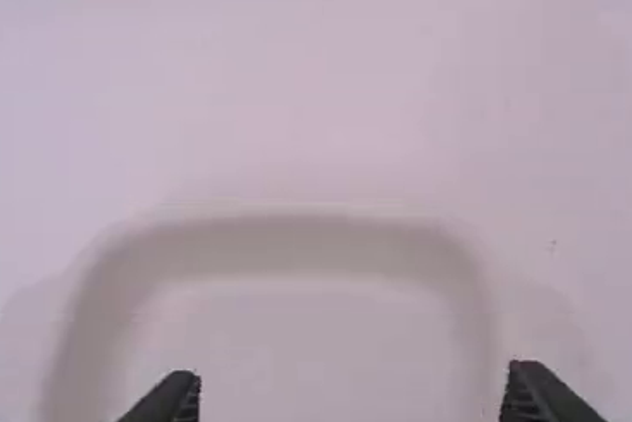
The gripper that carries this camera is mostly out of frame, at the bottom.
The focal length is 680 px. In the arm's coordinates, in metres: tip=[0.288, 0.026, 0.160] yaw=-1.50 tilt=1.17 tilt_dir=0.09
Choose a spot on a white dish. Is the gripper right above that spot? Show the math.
White dish: pixel (266, 364)
Going straight down, the gripper lands: below the picture
Error right in the picture ≈ -0.052 m
Error up in the picture ≈ 0.095 m
Picture right, in the arm's axes = (cos(yaw), sin(yaw)) = (cos(-1.50), sin(-1.50)) = (0.071, -0.997)
Picture up, in the arm's axes = (-sin(yaw), cos(yaw)) = (0.997, 0.071)
Move = error right × picture right + error up × picture up = -0.052 × (0.071, -0.997) + 0.095 × (0.997, 0.071) = (0.091, 0.059) m
Target = tip + move = (0.288, 0.026) + (0.091, 0.059) = (0.379, 0.085) m
Length of the move = √(0.091² + 0.059²) = 0.108 m
Lined up (within 0.02 m)? 0.108 ≥ 0.02, so no
